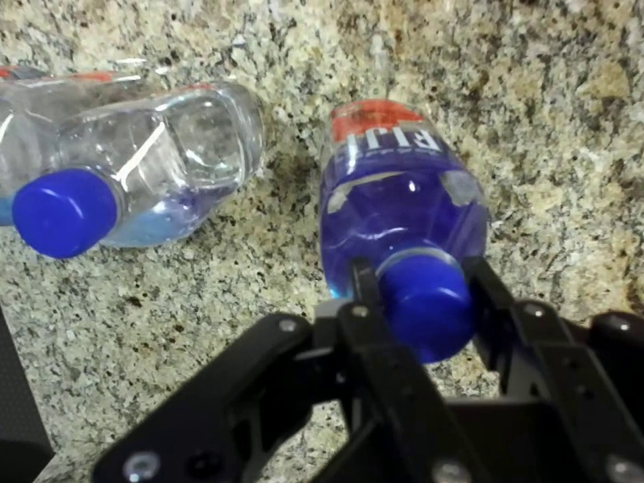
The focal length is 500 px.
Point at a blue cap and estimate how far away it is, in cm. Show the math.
Location: (65, 207)
Endpoints: (44, 175), (87, 250)
Apparent size = sqrt((87 - 44)**2 + (250 - 175)**2) = 86 px
Real size ~ 3.0 cm
Depth = focal length * real size / apparent size = 500 * 3.0 / 86 = 17.4 cm
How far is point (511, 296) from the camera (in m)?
0.142
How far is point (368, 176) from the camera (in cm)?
18.4
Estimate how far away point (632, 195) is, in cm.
31.9
